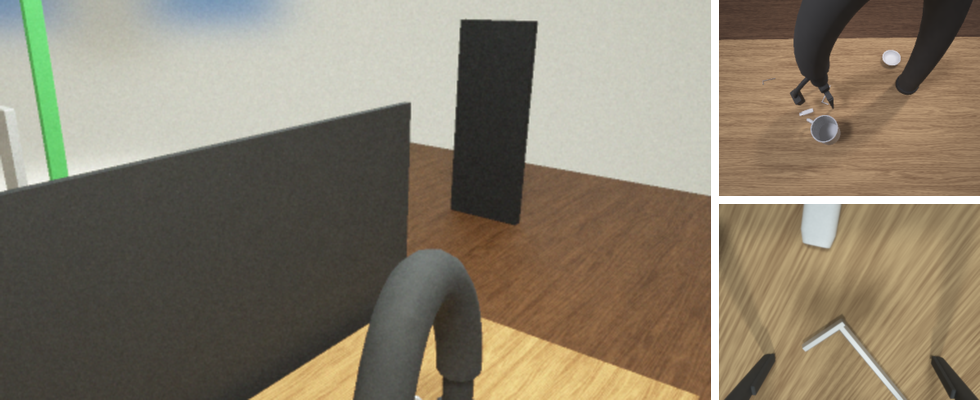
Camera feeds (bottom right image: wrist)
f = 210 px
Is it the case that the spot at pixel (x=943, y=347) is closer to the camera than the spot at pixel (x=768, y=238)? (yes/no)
no
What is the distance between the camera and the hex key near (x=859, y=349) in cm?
12.3
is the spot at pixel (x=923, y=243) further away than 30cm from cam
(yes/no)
no
